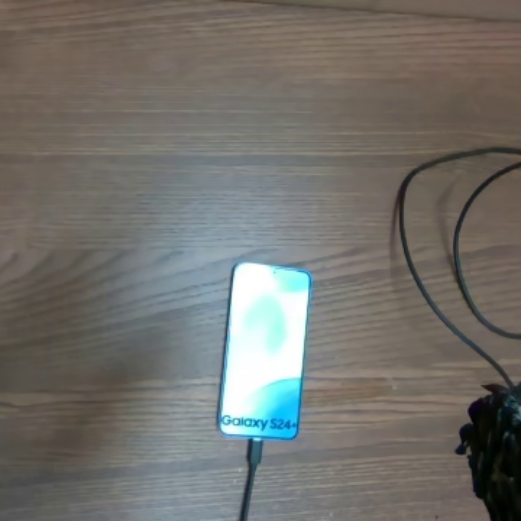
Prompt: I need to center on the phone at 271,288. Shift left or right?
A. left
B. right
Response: B. right

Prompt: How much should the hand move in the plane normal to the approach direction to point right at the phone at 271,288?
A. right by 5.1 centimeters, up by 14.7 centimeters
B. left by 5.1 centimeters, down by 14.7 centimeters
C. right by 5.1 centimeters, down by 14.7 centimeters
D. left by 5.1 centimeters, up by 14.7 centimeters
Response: C. right by 5.1 centimeters, down by 14.7 centimeters

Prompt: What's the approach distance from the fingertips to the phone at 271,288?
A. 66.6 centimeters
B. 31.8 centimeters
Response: B. 31.8 centimeters

